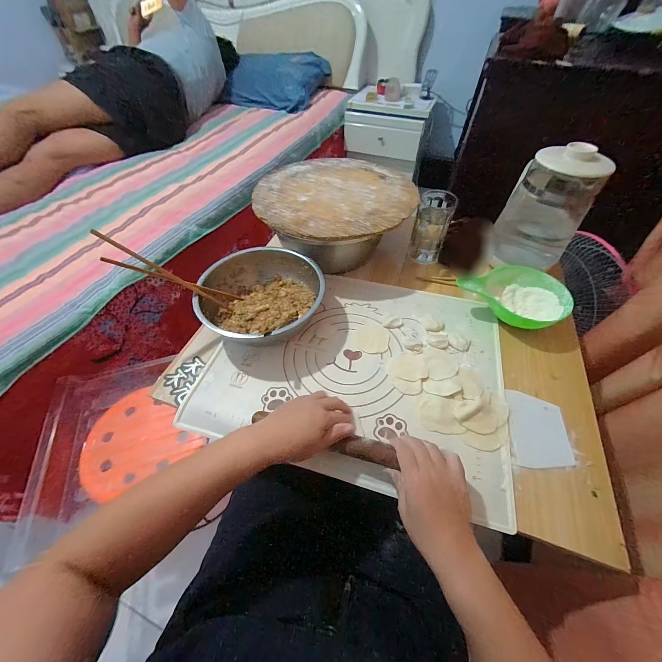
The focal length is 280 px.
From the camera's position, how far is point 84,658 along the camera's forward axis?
23.2cm

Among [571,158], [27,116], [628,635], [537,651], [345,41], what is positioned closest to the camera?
[537,651]

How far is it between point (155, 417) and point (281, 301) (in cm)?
43.7

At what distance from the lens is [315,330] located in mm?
546

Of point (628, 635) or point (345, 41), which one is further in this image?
point (345, 41)

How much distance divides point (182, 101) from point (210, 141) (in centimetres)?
20.5

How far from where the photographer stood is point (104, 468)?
0.61 metres

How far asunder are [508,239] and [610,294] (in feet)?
0.96

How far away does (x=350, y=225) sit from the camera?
540 mm

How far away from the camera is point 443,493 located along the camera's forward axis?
1.010 ft

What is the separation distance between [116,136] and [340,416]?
143.7 cm

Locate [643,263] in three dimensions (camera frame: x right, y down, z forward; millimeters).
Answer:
(750, -162, 674)

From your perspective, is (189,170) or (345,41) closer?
(189,170)

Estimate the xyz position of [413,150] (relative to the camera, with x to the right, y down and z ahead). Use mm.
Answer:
(458, -996, 1554)

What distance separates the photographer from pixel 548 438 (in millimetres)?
417

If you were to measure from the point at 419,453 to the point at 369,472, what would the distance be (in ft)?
0.29

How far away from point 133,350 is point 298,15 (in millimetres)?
2089

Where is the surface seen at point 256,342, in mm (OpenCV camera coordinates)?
(-141, 22, 530)

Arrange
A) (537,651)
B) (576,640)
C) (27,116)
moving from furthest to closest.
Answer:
(27,116) → (576,640) → (537,651)

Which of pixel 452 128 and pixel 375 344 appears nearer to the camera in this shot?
pixel 375 344

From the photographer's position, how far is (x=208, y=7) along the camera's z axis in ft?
5.43

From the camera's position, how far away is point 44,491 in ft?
1.79

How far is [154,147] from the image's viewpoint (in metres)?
1.24
